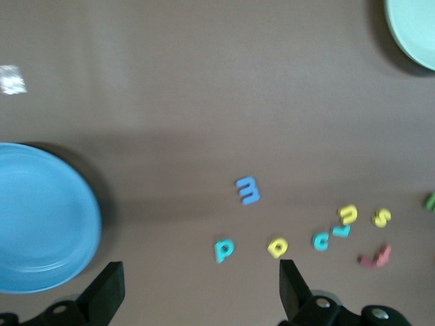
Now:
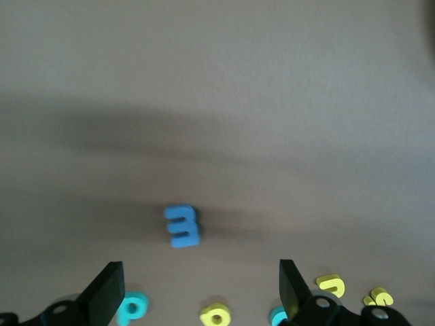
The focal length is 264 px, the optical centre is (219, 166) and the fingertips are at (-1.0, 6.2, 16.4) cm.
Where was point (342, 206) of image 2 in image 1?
[345, 159]
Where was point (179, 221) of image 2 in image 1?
[246, 186]
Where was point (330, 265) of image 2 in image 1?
[345, 199]
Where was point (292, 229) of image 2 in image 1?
[316, 181]
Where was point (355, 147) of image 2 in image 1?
[345, 120]
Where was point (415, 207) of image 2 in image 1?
[393, 151]
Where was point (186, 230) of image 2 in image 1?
[250, 192]
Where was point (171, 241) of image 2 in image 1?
[242, 201]
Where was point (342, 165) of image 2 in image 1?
[340, 133]
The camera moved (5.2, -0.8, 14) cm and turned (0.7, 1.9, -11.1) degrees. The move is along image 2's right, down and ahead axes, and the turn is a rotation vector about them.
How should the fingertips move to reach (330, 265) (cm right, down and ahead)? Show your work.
Same point in image 1: (345, 199)
Lens distortion: small
Corrected for the turn = (345, 199) rotated by (-0.7, -1.9, 11.1) degrees = (326, 224)
Shift in y = 224 - 265 = -41 px
Pixels from centre = 224 - 166 = 58 px
Depth = (focal length * move down - pixels from centre * move ahead) / shift = (264 * (-0.8) - 58 * 14) / (-41) = (-211.2 - 812) / (-41) = -1023.2 / (-41) = 25.0 cm
Right of the camera: about 10.6 cm
Down from the camera: about 9.5 cm
From the fingertips = (right, down, depth) - fingertips = (10.6, 9.5, 25.0) - (-1.0, 6.2, 16.4) = (11.6, 3.3, 8.6) cm
Between the fingers? no
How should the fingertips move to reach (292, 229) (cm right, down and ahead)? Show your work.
Same point in image 1: (316, 181)
Lens distortion: small
Corrected for the turn = (316, 181) rotated by (-0.7, -1.9, 11.1) degrees = (301, 201)
Shift in y = 201 - 229 = -28 px
Pixels from centre = 201 - 166 = 35 px
Depth = (focal length * move down - pixels from centre * move ahead) / shift = (264 * (-0.8) - 35 * 14) / (-28) = (-211.2 - 490) / (-28) = -701.2 / (-28) = 25.0 cm
Right of the camera = (x - centre x) * depth / focal length = (292 - 219) * 25.0 / 264 = 6.9 cm
Down from the camera = (y - centre y) * depth / focal length = (229 - 166) * 25.0 / 264 = 6.0 cm
From the fingertips = (right, down, depth) - fingertips = (6.9, 6.0, 25.0) - (-1.0, 6.2, 16.4) = (7.9, -0.2, 8.6) cm
Between the fingers? no
